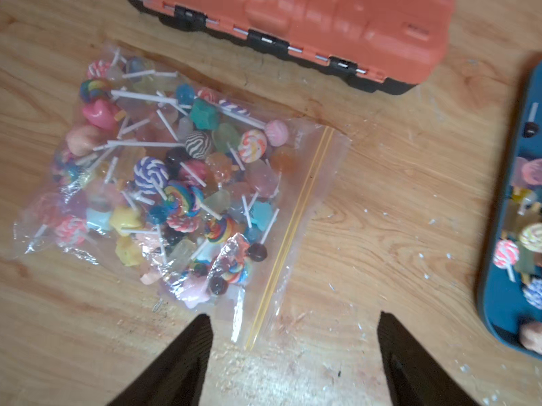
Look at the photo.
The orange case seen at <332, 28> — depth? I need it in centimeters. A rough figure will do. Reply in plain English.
Seen from the camera, the orange case seen at <332, 28> lies at a depth of 15 centimeters.
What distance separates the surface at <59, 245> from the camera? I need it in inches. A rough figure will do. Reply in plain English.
From the viewpoint of this photo, the surface at <59, 245> is 8 inches away.
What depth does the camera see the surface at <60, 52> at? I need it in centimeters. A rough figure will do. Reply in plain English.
The z-distance from the camera to the surface at <60, 52> is 22 centimeters.
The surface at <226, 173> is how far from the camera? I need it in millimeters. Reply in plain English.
Looking through the camera, the surface at <226, 173> is about 189 millimeters away.
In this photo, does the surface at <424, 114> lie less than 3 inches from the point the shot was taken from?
No.
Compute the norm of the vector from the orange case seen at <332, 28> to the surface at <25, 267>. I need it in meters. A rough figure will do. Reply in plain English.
Measured in 3D, the distance from the orange case seen at <332, 28> to the surface at <25, 267> is 0.29 meters.
